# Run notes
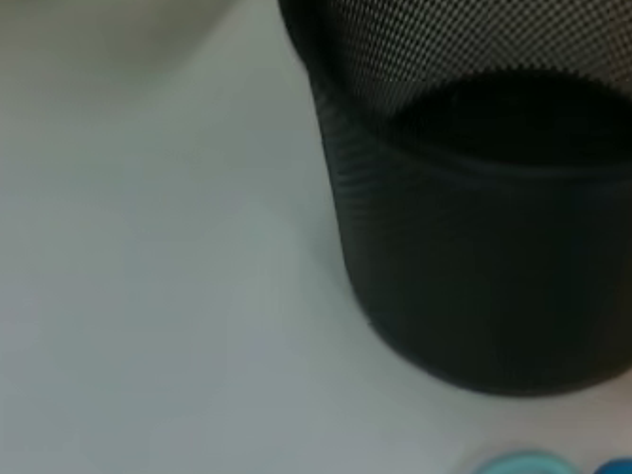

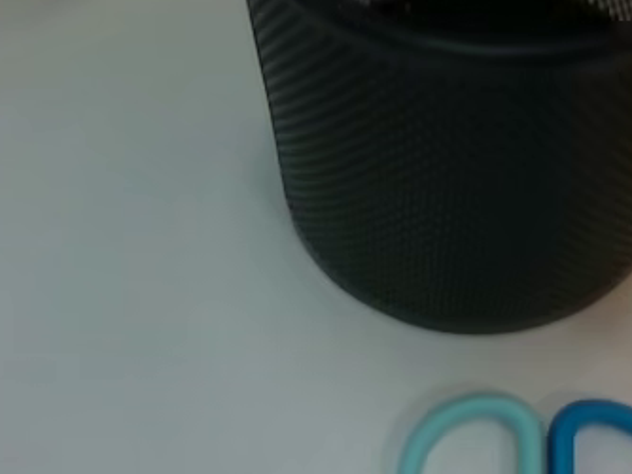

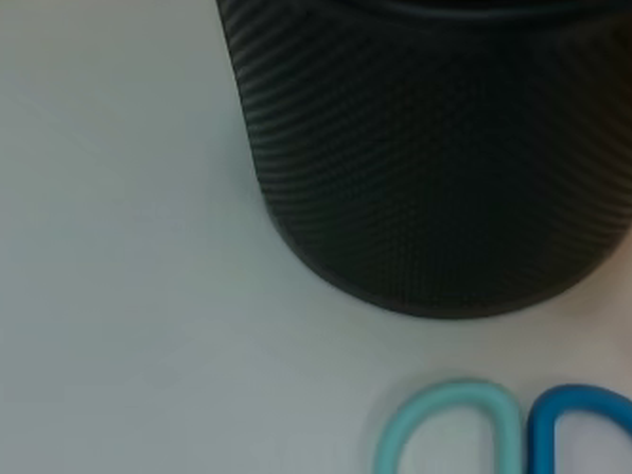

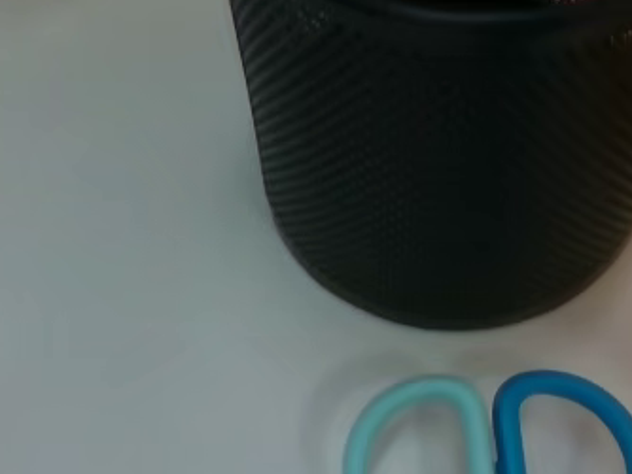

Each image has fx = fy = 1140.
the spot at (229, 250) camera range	239 mm.
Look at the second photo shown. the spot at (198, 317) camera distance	229 mm.
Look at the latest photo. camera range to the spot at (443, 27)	140 mm.
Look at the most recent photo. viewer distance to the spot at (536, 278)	212 mm.
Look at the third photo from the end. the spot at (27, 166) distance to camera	246 mm.
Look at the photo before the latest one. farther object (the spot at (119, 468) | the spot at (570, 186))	The spot at (119, 468).
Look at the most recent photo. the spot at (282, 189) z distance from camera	215 mm.
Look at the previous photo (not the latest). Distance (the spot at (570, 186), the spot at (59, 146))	113 mm.
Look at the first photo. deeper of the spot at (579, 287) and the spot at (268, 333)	The spot at (268, 333).
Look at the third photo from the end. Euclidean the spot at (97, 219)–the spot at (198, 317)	32 mm.
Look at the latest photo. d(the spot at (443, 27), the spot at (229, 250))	108 mm.
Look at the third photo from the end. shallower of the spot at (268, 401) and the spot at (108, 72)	The spot at (268, 401).
